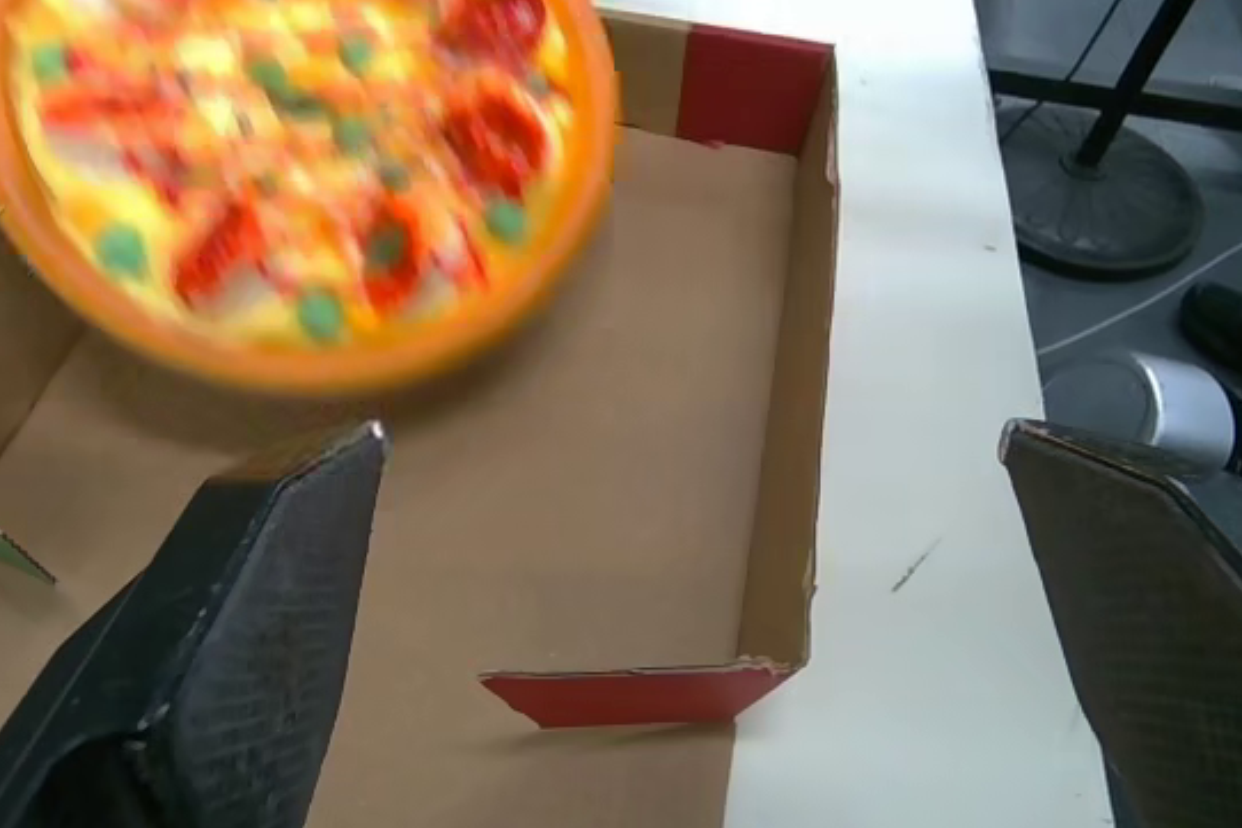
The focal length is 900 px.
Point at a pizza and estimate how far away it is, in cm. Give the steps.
Pixel: (296, 118)
Edges: (14, 113), (565, 84)
Size in pixels = sqrt((565 - 14)^2 + (113 - 84)^2) = 552 px
True size ≈ 14.1 cm
Depth = focal length * true size / size in pixels = 900 * 14.1 / 552 = 23.0 cm
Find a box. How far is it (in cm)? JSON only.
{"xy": [601, 496], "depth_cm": 24.2}
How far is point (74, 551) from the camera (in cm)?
22.7
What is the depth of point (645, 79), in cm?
32.1
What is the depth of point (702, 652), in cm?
21.8
